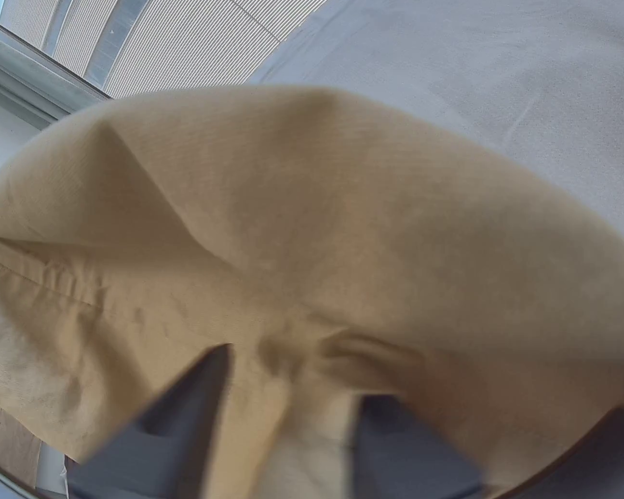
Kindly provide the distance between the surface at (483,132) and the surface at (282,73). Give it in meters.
0.47 m
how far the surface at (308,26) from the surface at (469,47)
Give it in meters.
0.63 m
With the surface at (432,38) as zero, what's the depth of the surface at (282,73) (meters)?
0.28 m
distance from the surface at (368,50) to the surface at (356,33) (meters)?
0.09 m
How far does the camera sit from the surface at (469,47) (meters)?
0.13 m
